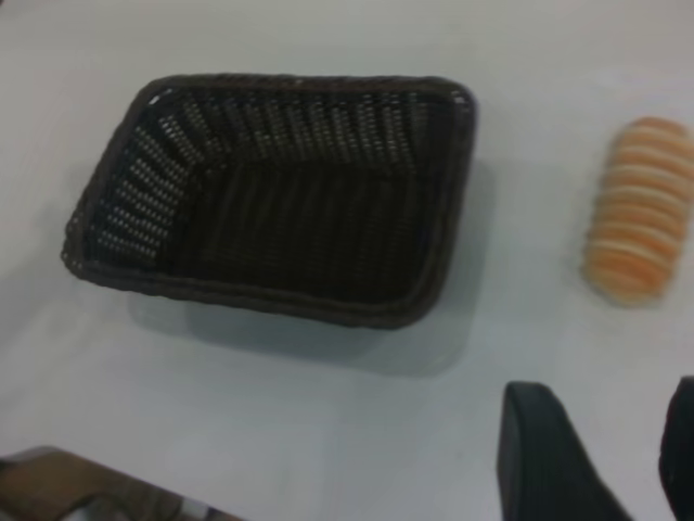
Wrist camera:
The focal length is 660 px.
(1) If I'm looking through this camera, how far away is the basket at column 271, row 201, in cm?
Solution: Seen from the camera, the basket at column 271, row 201 lies at a depth of 58.6 centimeters.
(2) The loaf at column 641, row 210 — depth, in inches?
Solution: The loaf at column 641, row 210 appears at a camera distance of 17.8 inches.
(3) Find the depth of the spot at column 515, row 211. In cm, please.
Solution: The spot at column 515, row 211 sits 52.2 centimeters from the camera.
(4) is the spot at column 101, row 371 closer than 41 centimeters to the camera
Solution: No.
